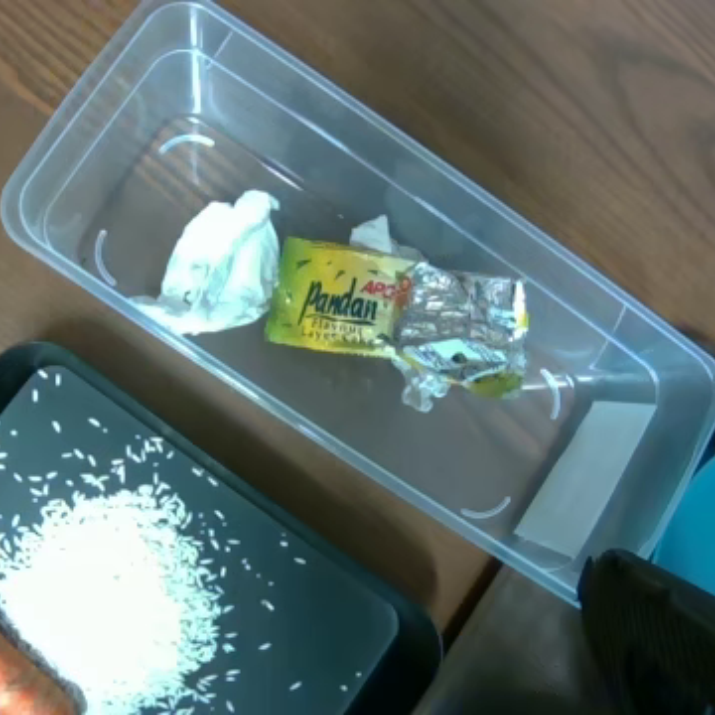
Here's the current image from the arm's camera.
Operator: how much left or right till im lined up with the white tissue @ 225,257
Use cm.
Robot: Left by 2.6 cm.
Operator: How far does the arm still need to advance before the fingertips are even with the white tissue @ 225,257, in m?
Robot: 0.245 m.
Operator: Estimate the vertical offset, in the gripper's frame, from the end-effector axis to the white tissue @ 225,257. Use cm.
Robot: Down by 2.6 cm.
